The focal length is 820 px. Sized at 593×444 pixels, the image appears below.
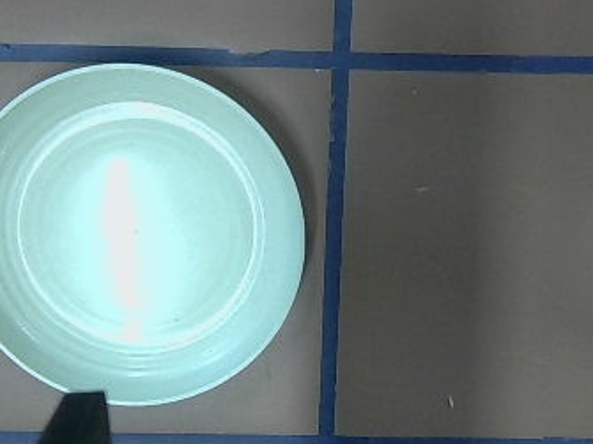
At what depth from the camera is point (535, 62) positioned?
18.66 inches

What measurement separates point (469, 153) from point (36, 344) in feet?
0.920

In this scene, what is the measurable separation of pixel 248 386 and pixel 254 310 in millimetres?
50

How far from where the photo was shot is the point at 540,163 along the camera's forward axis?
483 mm

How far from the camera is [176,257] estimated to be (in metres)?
0.484

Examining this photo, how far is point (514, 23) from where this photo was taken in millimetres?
470

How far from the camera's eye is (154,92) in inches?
18.34

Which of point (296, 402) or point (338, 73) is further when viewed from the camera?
point (296, 402)

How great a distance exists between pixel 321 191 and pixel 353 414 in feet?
0.458

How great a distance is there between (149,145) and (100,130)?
0.098 ft

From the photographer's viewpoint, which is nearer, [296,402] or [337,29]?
[337,29]

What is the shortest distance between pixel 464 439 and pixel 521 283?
0.339 feet

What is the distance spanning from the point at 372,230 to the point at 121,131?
0.158 meters

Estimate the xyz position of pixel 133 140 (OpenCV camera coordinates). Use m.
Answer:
(-0.094, -0.047, 0.473)

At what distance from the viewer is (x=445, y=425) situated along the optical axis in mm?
507

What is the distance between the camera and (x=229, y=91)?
0.472 meters

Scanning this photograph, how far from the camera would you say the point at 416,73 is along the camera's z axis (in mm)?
474

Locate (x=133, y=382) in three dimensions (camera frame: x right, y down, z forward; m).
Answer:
(-0.098, 0.096, 0.491)

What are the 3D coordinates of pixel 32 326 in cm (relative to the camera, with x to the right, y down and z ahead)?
(-15.7, 6.2, 48.6)

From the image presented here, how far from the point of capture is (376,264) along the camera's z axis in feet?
1.611

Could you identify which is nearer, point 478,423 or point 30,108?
point 30,108
